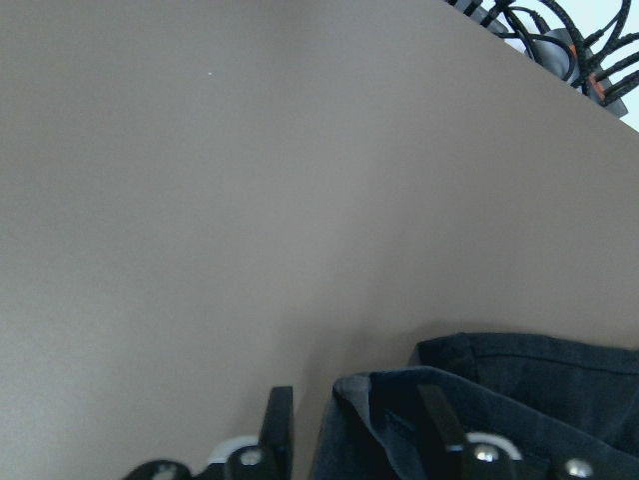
Measured from the camera, is the point at (504, 463) farther than the point at (519, 305)? No
distance the point at (449, 157) and the point at (227, 94)
Use centimeters. Tell me briefly. Just about 13.1 centimetres.
Which of these two is further from the camera: the point at (144, 53), the point at (449, 157)? Tell me briefly. the point at (449, 157)
How far is the point at (359, 396) from the point at (144, 53) in centimeters? Tell me briefly. Straight line: 19.5 centimetres.
The point at (359, 396) further away than the point at (597, 327)? No
please estimate depth for the point at (227, 94)
Use centimeters. Tell me briefly. Depth: 24.0 centimetres.
